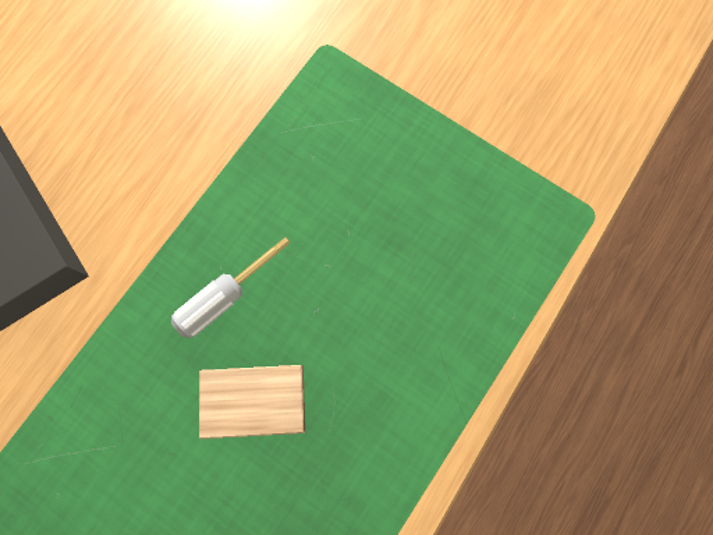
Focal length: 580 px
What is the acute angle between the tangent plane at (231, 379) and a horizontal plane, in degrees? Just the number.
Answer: 0
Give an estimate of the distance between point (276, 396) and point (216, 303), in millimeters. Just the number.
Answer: 65
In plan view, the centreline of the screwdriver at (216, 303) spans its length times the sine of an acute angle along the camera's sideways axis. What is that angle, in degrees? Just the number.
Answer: 49
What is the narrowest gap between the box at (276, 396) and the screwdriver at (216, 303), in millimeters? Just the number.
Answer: 20
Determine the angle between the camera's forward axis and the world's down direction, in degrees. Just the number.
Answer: 12
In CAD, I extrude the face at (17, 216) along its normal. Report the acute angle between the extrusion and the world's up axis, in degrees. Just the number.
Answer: 0
